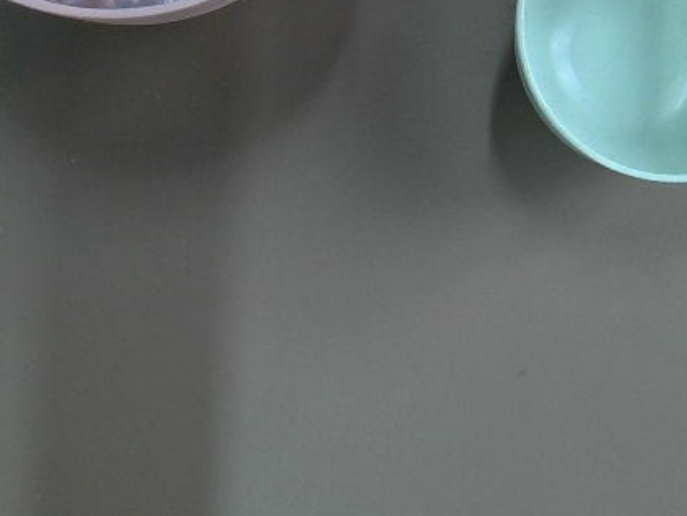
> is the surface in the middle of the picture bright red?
no, it's a plain grey surface.
> is the green bowl located at x=674, y=22 closer than 500 millimetres to the camera
Reply YES or NO.
YES
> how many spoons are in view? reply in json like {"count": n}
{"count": 0}
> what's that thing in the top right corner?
a mint-green bowl
> How far away does the spot at x=423, y=322 sit from the point where this was shot?
~378 millimetres
> Kindly provide the distance between the spot at x=133, y=479 and the green bowl located at x=674, y=22.
~345 millimetres
> Please give distance of the spot at x=534, y=488 from the spot at x=242, y=207.
~200 millimetres
